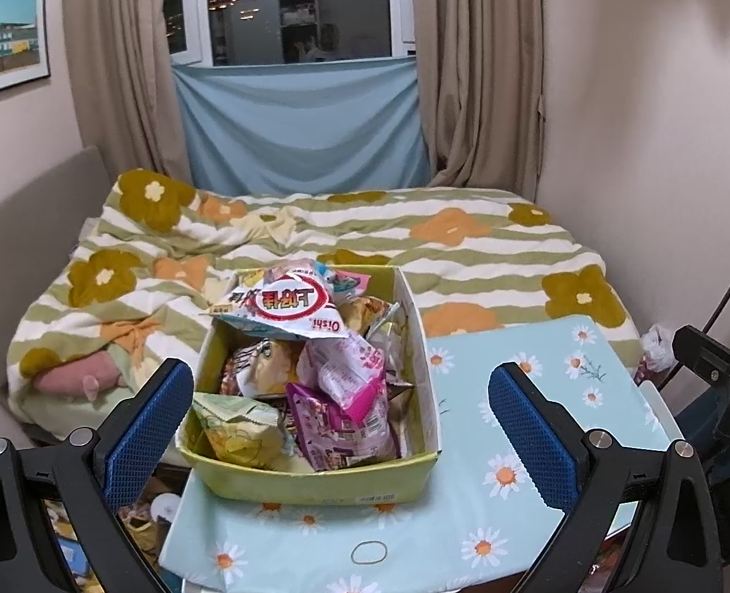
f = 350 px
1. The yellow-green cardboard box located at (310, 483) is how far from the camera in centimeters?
28.6 centimeters.
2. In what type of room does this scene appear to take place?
A bedroom
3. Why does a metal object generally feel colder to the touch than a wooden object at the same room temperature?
Metal conducts heat away from the skin more quickly than wood does.
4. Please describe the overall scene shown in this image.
An open yellow-green box filled with colourful packets stands on a light blue covering printed with daisies, with black and blue gripper fingers on either side. Behind it is a bed with a striped, floral cover, and beyond that a window with beige curtains and a blue cloth hung across its lower part.
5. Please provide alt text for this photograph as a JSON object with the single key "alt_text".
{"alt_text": "An open box of packaged snacks on a daisy-patterned table covering, between two gripper fingers, with a bed behind it."}
